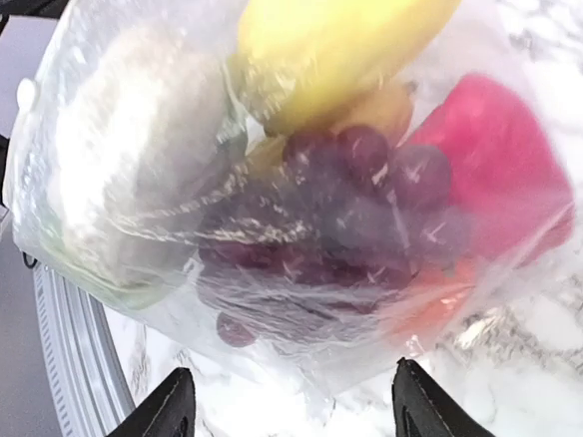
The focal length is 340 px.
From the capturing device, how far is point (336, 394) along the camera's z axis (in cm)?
19.7

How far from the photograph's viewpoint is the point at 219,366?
23.9 centimetres

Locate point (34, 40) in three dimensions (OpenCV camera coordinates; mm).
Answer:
(-483, -332, 458)

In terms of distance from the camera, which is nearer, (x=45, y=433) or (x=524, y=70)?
(x=524, y=70)

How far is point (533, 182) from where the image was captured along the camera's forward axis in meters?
0.187

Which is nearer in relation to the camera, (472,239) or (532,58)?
(472,239)

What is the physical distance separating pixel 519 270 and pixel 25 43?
78.1 centimetres

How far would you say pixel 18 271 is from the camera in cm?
46.3

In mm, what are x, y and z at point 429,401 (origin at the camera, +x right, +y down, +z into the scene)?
(34, 45, 71)

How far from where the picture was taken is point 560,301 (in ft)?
0.519

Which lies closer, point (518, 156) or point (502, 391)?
point (502, 391)

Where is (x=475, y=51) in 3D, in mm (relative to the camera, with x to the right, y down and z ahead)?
(163, -146, 249)

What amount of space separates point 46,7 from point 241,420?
27.8 centimetres

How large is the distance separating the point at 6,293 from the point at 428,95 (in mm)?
705

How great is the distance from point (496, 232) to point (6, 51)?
777mm

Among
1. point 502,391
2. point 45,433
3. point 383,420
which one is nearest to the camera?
point 502,391

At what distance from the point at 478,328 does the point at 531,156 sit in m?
0.121

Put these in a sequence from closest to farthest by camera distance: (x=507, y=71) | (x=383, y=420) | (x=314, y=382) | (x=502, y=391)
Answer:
(x=502, y=391), (x=383, y=420), (x=314, y=382), (x=507, y=71)

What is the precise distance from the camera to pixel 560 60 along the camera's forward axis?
208 mm

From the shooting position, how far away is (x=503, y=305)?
175 millimetres

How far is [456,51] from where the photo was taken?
257 millimetres

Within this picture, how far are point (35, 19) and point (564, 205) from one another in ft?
2.574

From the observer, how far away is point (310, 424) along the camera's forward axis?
19.5cm
